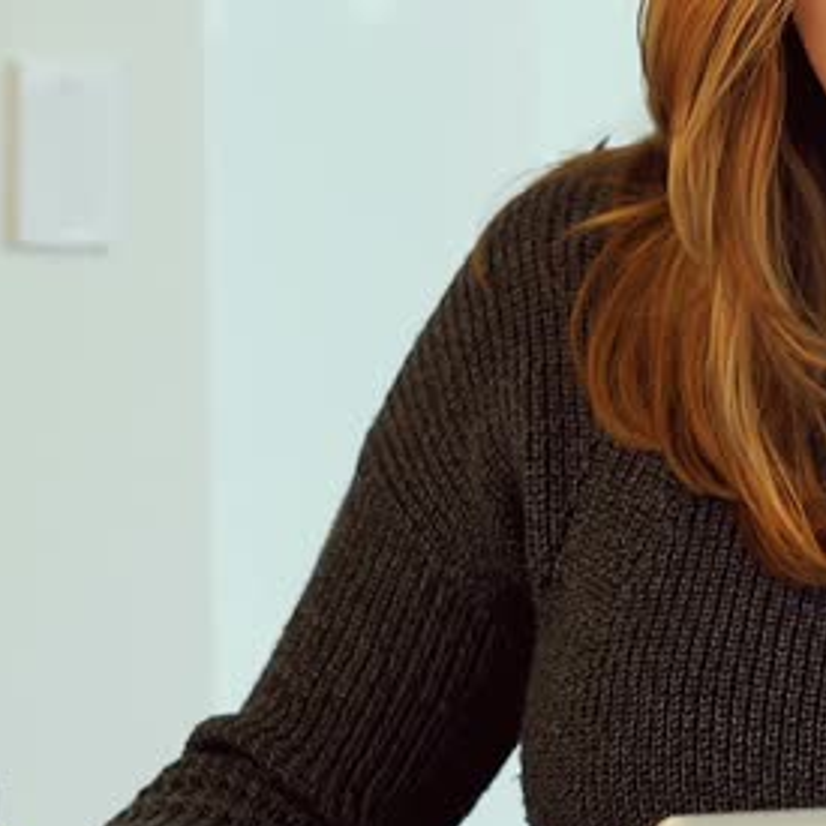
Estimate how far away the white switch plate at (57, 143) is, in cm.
242.3
